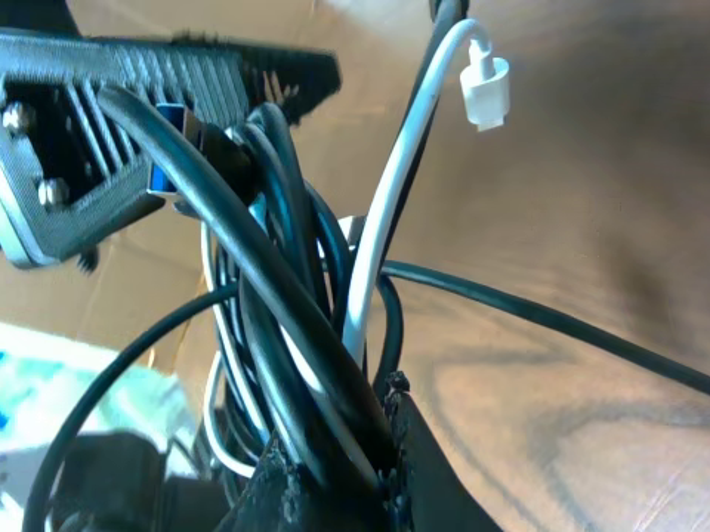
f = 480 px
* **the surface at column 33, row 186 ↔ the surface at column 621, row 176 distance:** 24.7 centimeters.
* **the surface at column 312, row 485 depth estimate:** 6.6 centimeters.
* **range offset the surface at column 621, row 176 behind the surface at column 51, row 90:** 11.8 centimeters.
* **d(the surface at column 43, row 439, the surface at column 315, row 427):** 100.4 centimeters.
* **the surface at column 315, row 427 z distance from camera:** 7.2 centimeters.
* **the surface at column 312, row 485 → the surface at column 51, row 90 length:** 12.0 centimeters.
